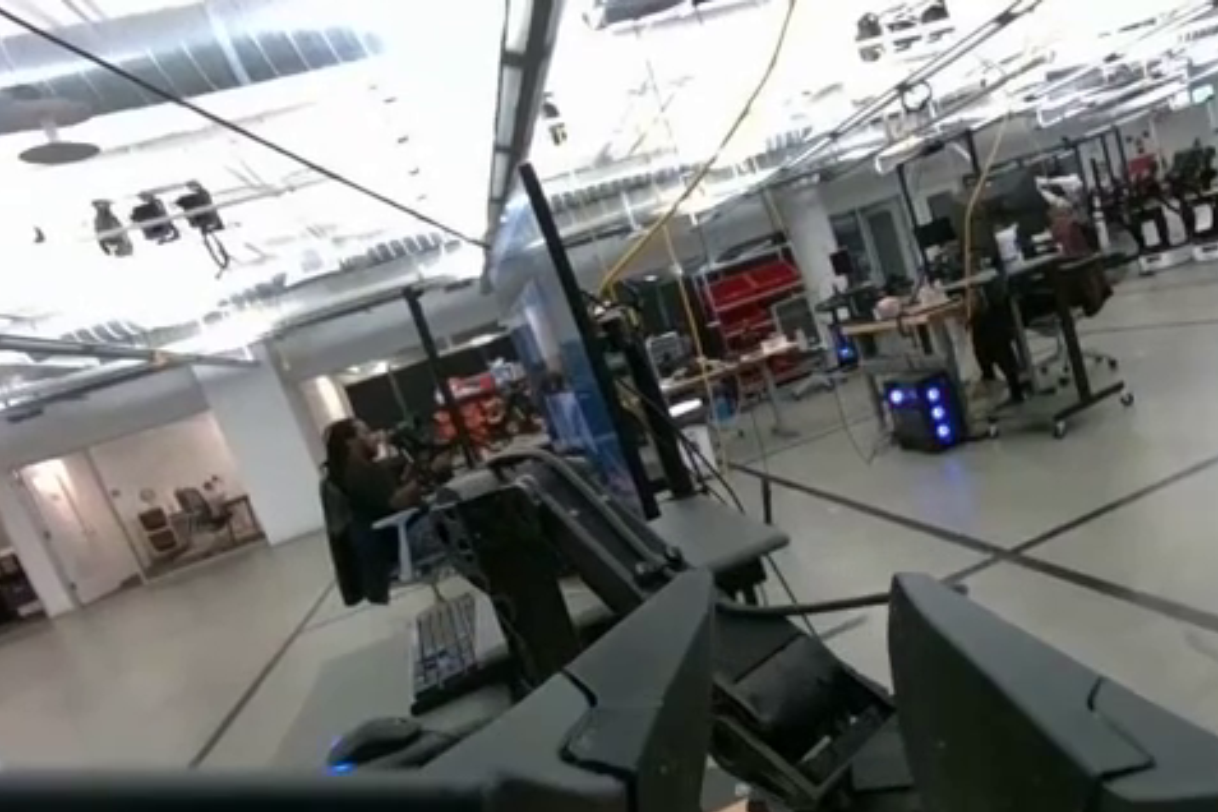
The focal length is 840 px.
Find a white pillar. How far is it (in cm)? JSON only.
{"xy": [256, 407], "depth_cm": 539.2}
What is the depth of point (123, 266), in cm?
469.6
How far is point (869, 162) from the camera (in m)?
5.72
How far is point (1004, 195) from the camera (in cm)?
508.5
